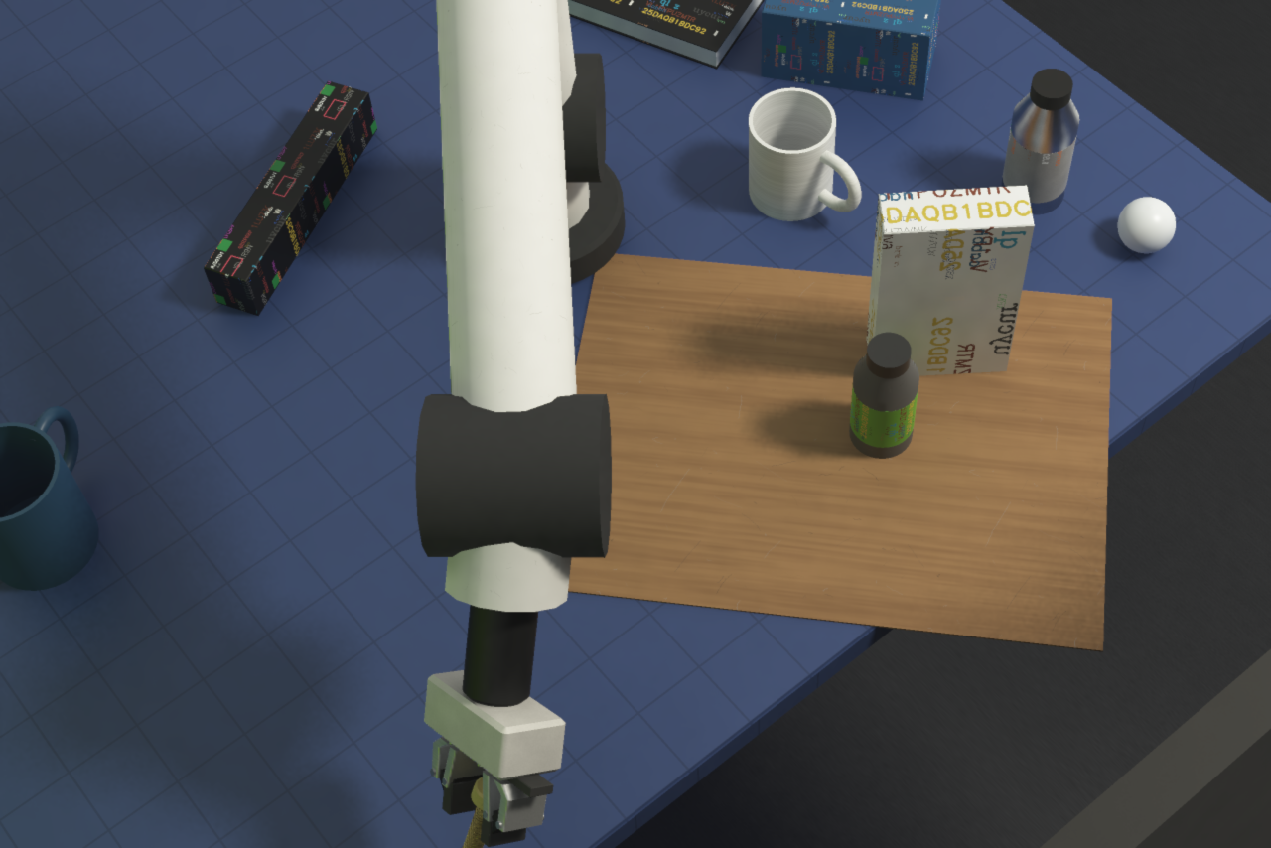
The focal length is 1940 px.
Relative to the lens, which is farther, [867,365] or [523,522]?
[867,365]

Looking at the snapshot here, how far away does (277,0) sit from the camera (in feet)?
5.533

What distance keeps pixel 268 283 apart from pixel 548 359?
0.469m

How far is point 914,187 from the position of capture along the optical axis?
60.48 inches

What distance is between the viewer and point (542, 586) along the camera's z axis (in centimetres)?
109.9

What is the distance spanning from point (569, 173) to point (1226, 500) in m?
1.331

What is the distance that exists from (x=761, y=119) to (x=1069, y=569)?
0.424 metres

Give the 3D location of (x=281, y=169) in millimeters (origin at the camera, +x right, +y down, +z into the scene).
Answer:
(-277, -199, 1520)

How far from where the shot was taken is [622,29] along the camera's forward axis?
64.56 inches

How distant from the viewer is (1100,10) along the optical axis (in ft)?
9.544

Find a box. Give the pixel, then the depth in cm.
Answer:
(291, 199), 150.3 cm

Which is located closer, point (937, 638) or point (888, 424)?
point (888, 424)

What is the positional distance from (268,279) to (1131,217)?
65.8 cm

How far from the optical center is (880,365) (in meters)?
1.317

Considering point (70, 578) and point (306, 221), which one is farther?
point (306, 221)

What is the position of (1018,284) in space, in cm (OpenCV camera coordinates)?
(26.5, -9.7, 134.4)

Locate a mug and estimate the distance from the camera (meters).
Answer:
(797, 172), 1.475 meters

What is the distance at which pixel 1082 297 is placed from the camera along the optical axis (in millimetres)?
1467

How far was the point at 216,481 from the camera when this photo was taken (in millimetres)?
1418
